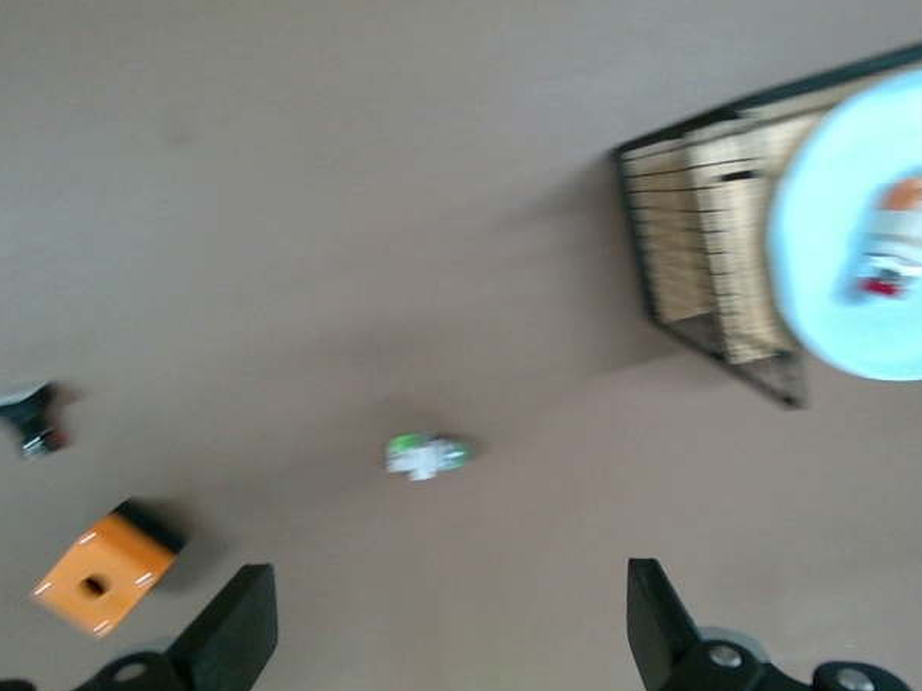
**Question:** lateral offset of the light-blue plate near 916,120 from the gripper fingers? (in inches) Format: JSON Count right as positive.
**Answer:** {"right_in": 9.9}

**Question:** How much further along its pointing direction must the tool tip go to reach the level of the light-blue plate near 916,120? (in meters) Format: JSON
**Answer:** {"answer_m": 0.190}

